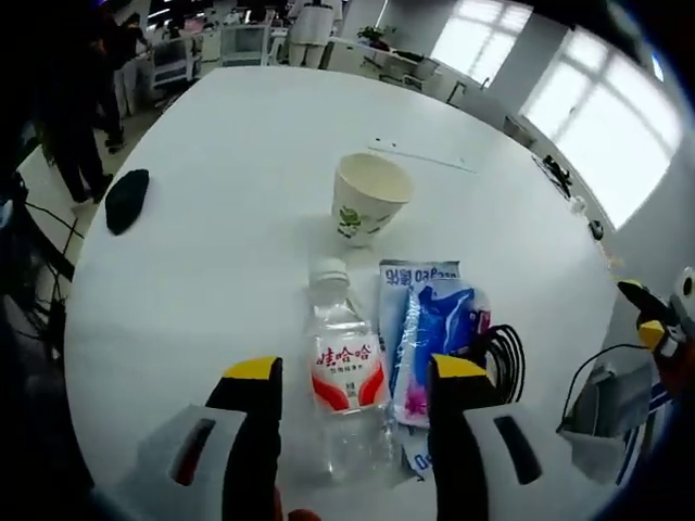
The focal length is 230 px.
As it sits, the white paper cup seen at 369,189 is 7.9 cm tall.
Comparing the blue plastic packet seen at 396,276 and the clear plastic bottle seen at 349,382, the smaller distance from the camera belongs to the clear plastic bottle.
